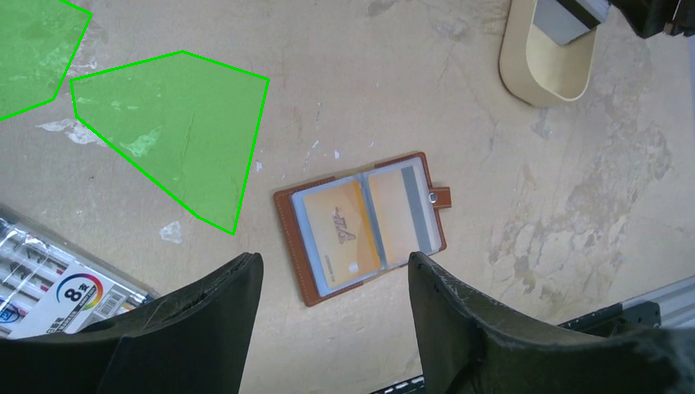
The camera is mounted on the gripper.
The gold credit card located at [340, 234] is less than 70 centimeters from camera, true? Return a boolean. true
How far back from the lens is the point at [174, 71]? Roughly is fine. approximately 27 centimeters
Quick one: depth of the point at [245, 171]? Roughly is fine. approximately 29 centimeters
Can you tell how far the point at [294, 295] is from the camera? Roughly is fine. approximately 31 centimeters
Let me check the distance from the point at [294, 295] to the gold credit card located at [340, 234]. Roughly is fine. approximately 7 centimeters
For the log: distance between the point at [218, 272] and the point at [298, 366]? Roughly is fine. approximately 23 centimeters
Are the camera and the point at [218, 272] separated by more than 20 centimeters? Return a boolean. false
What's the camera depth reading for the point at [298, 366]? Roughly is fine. approximately 31 centimeters
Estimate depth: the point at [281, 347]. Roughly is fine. approximately 30 centimeters
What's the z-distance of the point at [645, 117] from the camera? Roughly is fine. approximately 51 centimeters
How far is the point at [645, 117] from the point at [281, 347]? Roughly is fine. approximately 59 centimeters
